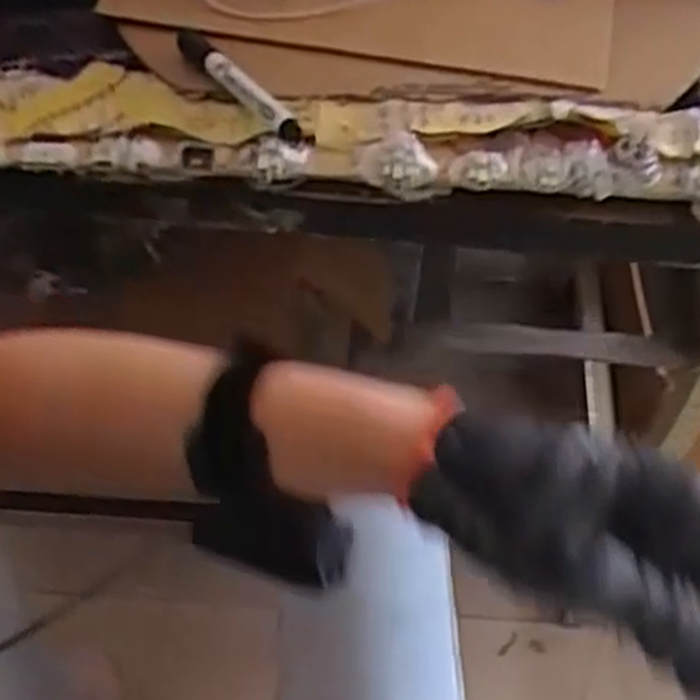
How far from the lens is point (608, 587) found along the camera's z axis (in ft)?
1.001

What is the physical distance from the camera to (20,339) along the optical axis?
15.79 inches

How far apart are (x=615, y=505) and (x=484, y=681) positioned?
0.997 m

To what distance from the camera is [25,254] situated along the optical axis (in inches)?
36.22

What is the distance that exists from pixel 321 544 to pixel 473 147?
0.339m

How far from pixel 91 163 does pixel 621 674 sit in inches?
36.80

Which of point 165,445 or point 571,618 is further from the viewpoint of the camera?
point 571,618

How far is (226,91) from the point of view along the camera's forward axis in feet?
2.117

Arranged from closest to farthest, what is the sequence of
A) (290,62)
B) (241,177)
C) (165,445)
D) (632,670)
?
(165,445) → (241,177) → (290,62) → (632,670)

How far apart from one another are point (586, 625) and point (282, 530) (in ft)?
3.115

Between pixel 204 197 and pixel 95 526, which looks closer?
pixel 204 197

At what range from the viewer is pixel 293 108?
645 mm

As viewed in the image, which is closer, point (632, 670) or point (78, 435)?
point (78, 435)

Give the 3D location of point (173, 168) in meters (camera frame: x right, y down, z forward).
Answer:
(-0.115, -0.118, 0.629)

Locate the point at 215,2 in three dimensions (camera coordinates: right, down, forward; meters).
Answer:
(-0.100, -0.259, 0.721)

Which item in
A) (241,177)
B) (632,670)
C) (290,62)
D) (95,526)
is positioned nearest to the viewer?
(241,177)

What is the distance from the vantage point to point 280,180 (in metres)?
0.635

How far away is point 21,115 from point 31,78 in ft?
0.109

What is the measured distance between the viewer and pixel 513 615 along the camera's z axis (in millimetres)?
1242

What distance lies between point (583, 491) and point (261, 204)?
0.401 metres

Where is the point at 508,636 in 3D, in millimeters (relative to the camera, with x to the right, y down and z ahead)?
(208, 377, 1236)

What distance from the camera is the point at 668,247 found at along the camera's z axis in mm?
657

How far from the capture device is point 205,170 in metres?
0.627
